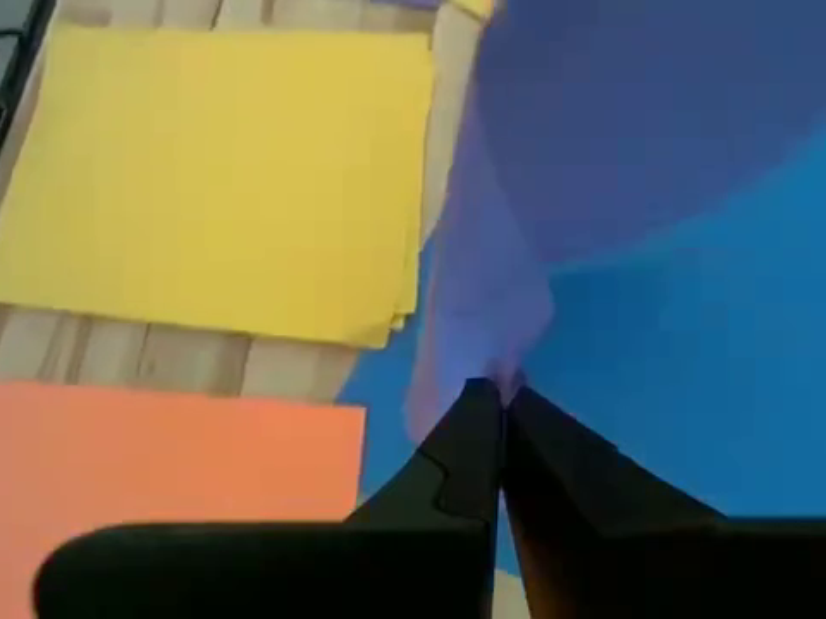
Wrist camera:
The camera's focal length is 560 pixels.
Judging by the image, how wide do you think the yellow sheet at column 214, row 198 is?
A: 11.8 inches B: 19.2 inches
A
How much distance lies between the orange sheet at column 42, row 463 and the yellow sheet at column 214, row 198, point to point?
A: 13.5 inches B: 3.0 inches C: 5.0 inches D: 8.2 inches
D
